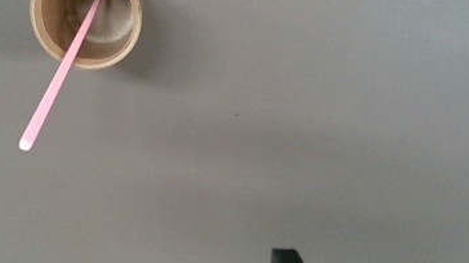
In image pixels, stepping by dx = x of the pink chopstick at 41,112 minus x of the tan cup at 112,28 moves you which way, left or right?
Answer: left
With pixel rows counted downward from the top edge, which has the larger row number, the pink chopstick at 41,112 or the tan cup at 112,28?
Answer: the pink chopstick
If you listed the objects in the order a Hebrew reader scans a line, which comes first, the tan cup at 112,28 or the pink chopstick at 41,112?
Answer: the tan cup
